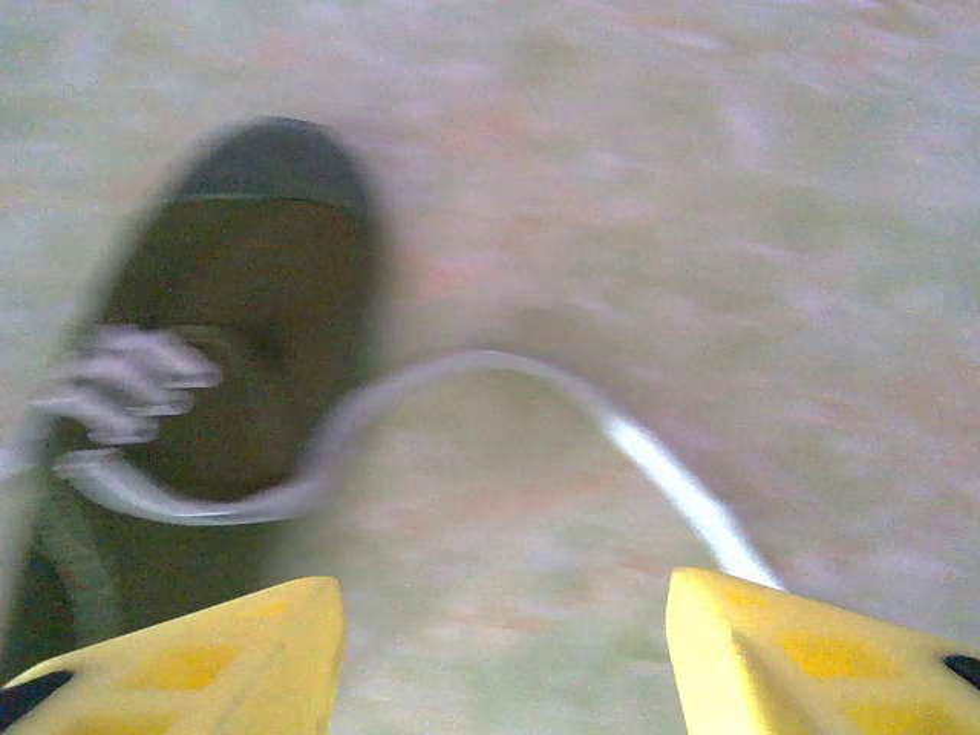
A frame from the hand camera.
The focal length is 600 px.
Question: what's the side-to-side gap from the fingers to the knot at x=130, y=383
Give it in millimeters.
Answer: left by 106 mm

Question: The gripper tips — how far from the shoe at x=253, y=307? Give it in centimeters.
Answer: 14.0 cm

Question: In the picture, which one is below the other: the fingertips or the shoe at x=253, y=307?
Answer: the fingertips

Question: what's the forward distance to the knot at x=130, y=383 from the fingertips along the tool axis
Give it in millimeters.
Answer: 82 mm

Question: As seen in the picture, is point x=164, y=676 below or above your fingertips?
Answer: below

